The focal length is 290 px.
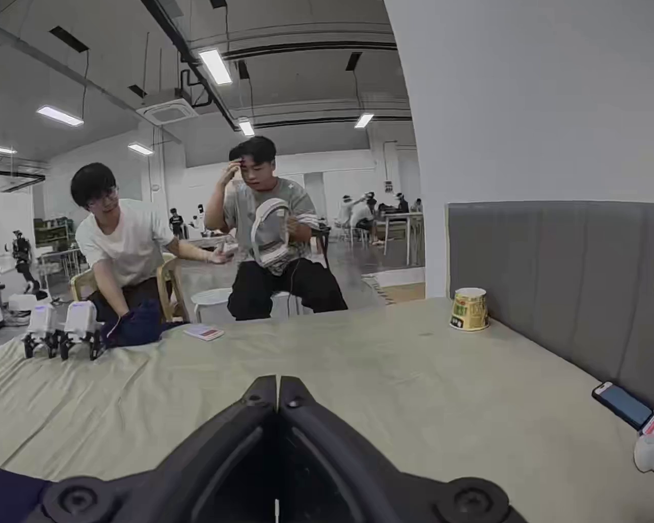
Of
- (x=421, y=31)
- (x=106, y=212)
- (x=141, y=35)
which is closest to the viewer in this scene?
(x=106, y=212)

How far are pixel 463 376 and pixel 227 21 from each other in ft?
21.055

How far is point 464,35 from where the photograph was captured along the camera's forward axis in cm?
81.1

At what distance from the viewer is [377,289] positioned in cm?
304.3

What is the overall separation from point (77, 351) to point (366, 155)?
25.423 ft

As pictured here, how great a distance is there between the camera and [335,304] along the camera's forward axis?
4.191ft

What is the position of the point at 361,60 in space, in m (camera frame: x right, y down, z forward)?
(1.134, -5.349, 6.596)

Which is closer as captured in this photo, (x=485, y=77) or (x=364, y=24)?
(x=485, y=77)

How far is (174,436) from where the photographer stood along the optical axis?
1.363ft

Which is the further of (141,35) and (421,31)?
(141,35)

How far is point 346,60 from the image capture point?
21.728ft

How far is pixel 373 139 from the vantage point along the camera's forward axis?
751.8 centimetres

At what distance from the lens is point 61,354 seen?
2.111 ft

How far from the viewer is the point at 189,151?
7.048 meters

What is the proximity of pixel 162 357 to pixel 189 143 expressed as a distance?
7993mm

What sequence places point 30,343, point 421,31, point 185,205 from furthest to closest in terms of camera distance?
1. point 185,205
2. point 421,31
3. point 30,343

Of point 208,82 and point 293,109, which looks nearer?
point 208,82

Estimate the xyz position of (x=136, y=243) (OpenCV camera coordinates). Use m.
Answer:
(-0.858, -0.085, 1.120)

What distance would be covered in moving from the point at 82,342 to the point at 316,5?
6183 mm

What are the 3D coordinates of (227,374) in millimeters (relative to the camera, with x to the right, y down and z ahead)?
(-239, 283, 651)

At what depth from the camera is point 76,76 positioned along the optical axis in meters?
3.306

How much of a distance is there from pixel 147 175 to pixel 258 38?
4866 millimetres

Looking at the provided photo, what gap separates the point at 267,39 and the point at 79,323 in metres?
5.815
